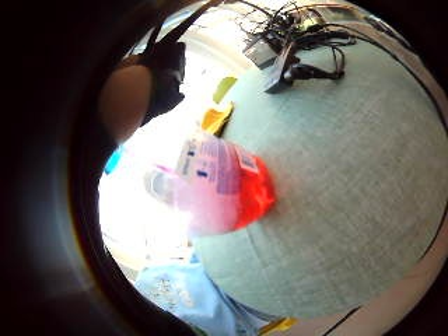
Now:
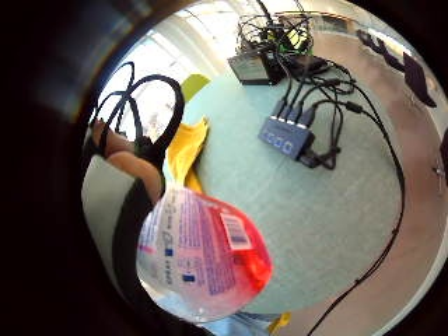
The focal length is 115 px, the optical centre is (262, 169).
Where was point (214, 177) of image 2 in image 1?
[233, 138]
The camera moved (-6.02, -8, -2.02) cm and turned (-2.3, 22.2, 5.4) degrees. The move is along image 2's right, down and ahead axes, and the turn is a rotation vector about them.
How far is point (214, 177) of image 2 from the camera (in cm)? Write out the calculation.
Same point in image 1: (233, 138)
Lens distortion: small
With the camera's turn undone = (233, 138) rotated by (2.3, -22.2, -5.4) degrees = (173, 132)
Disparity in y = 132 - 177 = -45 px
Pixels from centre = 132 - 169 = -37 px
Depth = (focal length * move down - pixels from centre * move ahead) / disparity = (115 * (-8) - (-37) * (-2.02)) / (-45) = (-920 - 74.74) / (-45) = -994.74 / (-45) = 22.1 cm
